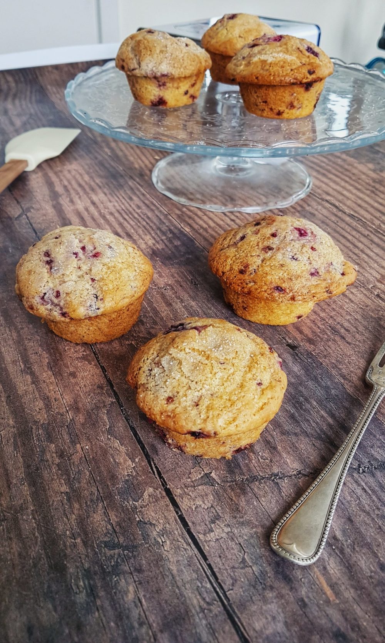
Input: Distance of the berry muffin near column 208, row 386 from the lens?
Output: Looks like 33.4 cm.
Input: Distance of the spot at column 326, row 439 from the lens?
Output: Looks like 35.7 cm.
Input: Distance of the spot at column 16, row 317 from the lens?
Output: Looks like 42.6 cm.
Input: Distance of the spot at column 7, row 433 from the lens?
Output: Looks like 35.5 cm.
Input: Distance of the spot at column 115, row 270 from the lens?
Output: Looks like 39.1 cm.
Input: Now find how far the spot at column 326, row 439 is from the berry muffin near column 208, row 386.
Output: Around 6.9 cm.
